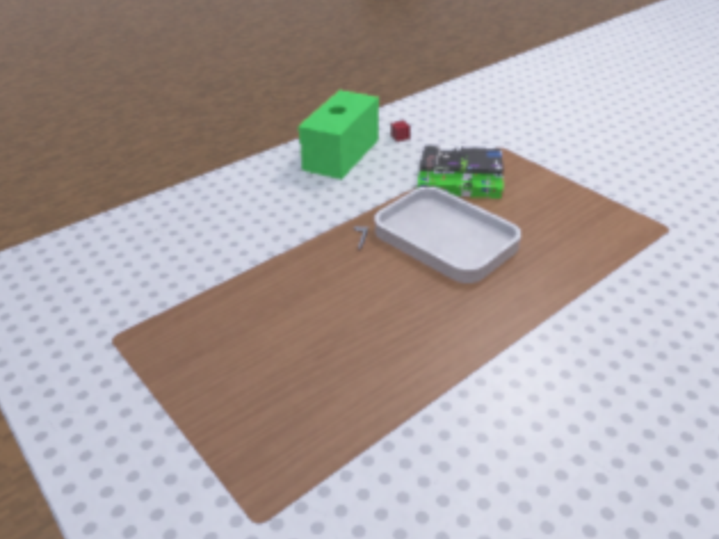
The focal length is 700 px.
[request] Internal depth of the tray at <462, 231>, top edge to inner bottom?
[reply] 0.5in
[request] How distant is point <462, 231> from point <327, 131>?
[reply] 7.6in
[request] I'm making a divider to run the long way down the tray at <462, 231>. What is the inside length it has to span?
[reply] 5.0in
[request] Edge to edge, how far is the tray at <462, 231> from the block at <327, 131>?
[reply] 3.6in
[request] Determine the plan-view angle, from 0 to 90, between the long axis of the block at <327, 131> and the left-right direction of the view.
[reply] 64 degrees
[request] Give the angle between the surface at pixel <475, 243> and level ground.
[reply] 1 degree
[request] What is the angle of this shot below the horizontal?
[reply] 39 degrees
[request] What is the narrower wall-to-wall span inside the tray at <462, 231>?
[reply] 3.4in
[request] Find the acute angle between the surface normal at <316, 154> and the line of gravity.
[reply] 90 degrees
